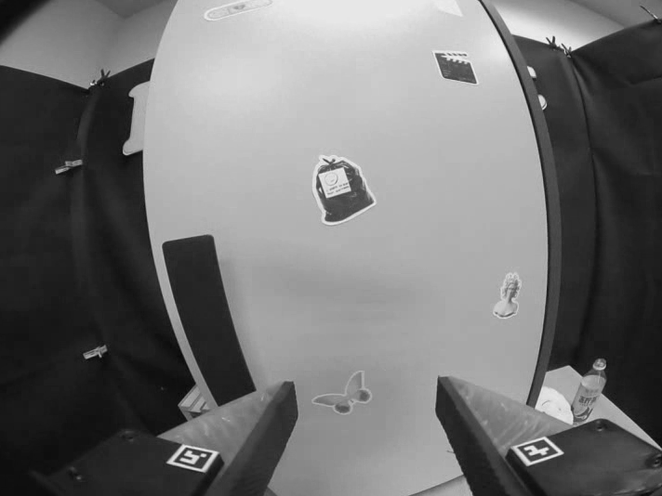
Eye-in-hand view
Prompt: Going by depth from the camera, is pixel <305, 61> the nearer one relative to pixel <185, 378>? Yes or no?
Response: yes

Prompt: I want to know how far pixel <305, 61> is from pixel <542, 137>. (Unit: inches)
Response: approx. 10.2 in

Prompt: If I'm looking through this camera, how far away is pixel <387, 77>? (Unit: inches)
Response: approx. 9.7 in

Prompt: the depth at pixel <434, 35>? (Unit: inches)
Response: approx. 9.4 in

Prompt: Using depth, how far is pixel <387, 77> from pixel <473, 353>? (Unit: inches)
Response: approx. 13.3 in

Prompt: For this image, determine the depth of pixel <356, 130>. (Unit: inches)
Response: approx. 9.9 in

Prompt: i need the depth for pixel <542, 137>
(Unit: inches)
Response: approx. 9.7 in

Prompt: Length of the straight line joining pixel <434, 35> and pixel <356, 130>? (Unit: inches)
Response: approx. 6.8 in

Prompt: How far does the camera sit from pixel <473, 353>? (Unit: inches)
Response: approx. 11.2 in

